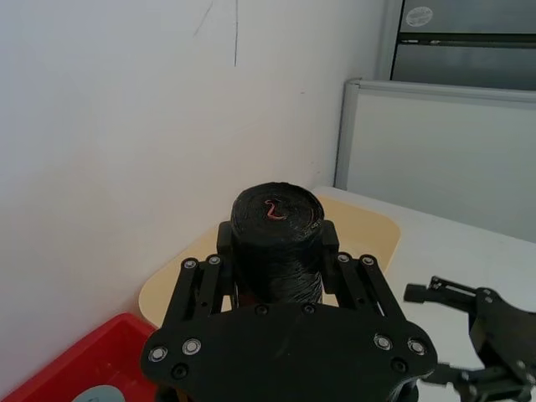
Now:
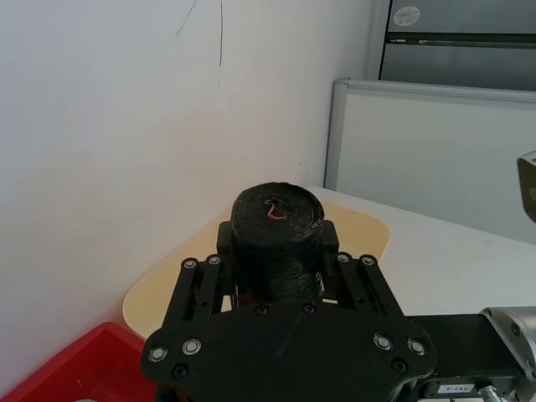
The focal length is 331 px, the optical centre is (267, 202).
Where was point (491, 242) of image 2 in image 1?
[502, 242]
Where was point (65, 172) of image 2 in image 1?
[88, 167]
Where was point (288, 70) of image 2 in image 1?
[300, 71]
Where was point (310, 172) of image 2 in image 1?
[321, 172]
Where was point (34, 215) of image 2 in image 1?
[59, 208]
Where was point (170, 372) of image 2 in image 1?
on the gripper
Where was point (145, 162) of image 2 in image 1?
[162, 159]
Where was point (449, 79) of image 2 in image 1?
[461, 79]
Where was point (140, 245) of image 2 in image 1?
[156, 240]
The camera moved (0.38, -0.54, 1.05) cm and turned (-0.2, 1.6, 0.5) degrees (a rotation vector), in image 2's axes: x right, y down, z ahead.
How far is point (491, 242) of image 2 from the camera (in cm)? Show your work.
Match in image 1: (502, 242)
Lens distortion: small
With the camera's turn undone = (502, 242) rotated by (0.2, -1.6, -0.5) degrees = (489, 238)
Shift in y = 238 - 242 = -4 px, too small to triangulate
Depth ≈ 67.3 cm
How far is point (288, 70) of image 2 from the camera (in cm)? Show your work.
Match in image 1: (300, 71)
Lens distortion: small
With the camera's turn undone = (300, 71) rotated by (0.2, -1.6, -0.5) degrees = (290, 70)
Shift in x = 290 - 288 = 2 px, too small to triangulate
Depth ≈ 62.5 cm
